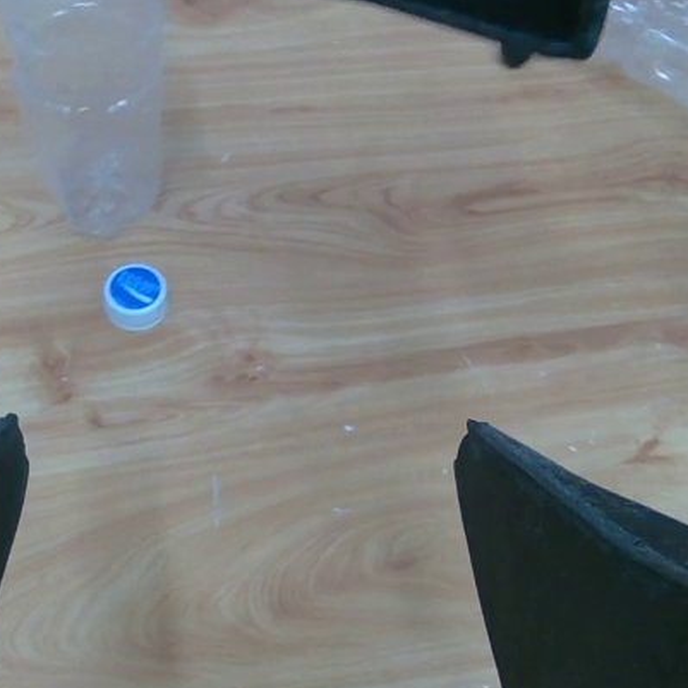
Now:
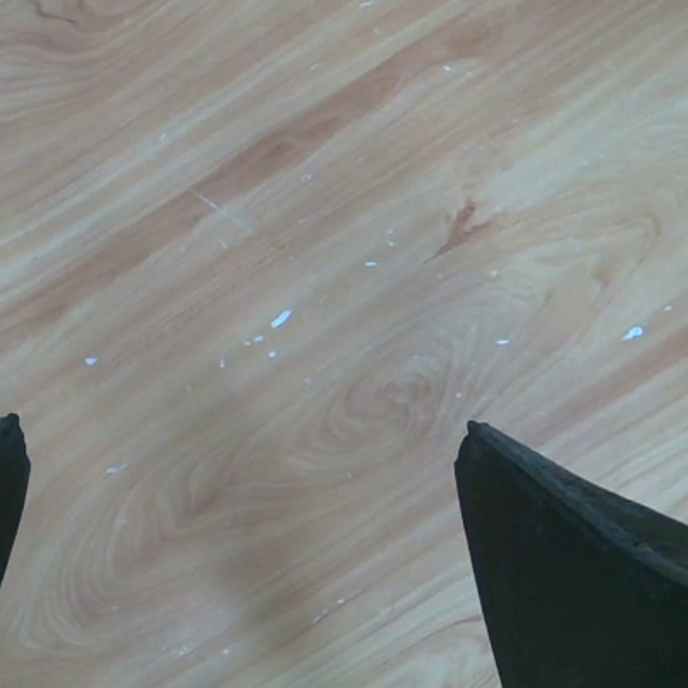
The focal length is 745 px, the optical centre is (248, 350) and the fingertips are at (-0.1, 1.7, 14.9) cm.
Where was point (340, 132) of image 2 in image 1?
[573, 355]
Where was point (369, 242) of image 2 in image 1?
[576, 434]
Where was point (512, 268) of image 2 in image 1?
[678, 495]
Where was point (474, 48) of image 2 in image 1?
[681, 341]
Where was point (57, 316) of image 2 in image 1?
[335, 388]
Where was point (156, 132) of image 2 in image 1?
[445, 302]
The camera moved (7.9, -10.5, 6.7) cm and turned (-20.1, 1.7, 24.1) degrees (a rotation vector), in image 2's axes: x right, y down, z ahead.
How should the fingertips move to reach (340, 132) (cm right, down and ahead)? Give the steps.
Same point in image 1: (573, 355)
Lens distortion: small
Without the rotation = (573, 355) rotated by (20.1, -1.7, -24.1) degrees = (491, -52)
Shift in y = -52 - 132 = -184 px
Pixels from centre = -52 - 350 = -402 px
Depth = (focal length · move down - pixels from centre · move ahead) / shift = (745 · (-10.5) - (-402) · 6.7) / (-184) = (-7822.5 - (-2693.4)) / (-184) = -5129.1 / (-184) = 27.9 cm
Right of the camera = (x - centre x) · depth / focal length = (340 - 248) · 27.9 / 745 = 3.4 cm
Down from the camera = (y - centre y) · depth / focal length = (132 - 350) · 27.9 / 745 = -8.2 cm
Offset = (right, down, depth) - fingertips = (3.4, -8.2, 27.9) - (-0.1, 1.7, 14.9) = (3.5, -9.9, 13.0) cm
Would the fingertips close on that exact spot? no
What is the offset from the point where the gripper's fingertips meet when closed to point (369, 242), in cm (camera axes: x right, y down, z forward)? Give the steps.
Same point in image 1: (576, 434)
Lens distortion: small
Without the rotation = (576, 434) rotated by (20.1, -1.7, -24.1) degrees = (517, 32)
Shift in y = 32 - 242 = -210 px
Pixels from centre = 32 - 350 = -318 px
Depth = (focal length · move down - pixels from centre · move ahead) / shift = (745 · (-10.5) - (-318) · 6.7) / (-210) = (-7822.5 - (-2130.6)) / (-210) = -5691.9 / (-210) = 27.1 cm
Right of the camera = (x - centre x) · depth / focal length = (369 - 248) · 27.1 / 745 = 4.4 cm
Down from the camera = (y - centre y) · depth / focal length = (242 - 350) · 27.1 / 745 = -3.9 cm
Offset = (right, down, depth) - fingertips = (4.4, -3.9, 27.1) - (-0.1, 1.7, 14.9) = (4.5, -5.6, 12.2) cm
Would the fingertips close on that exact spot? no
